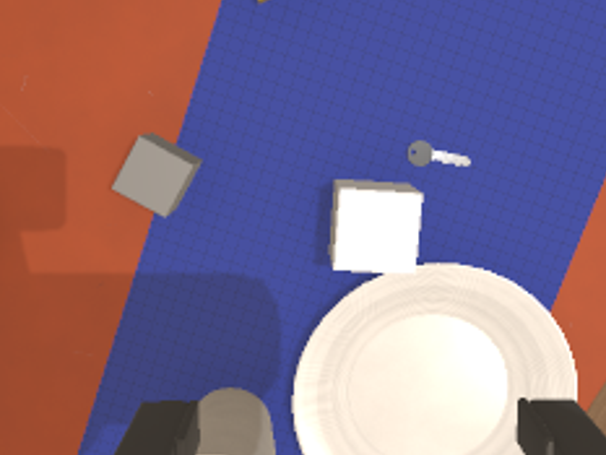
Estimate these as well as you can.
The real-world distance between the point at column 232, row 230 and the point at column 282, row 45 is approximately 13.8 cm.
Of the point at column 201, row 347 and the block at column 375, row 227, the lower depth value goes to the block at column 375, row 227.
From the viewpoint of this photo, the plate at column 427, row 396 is 47.4 cm away.
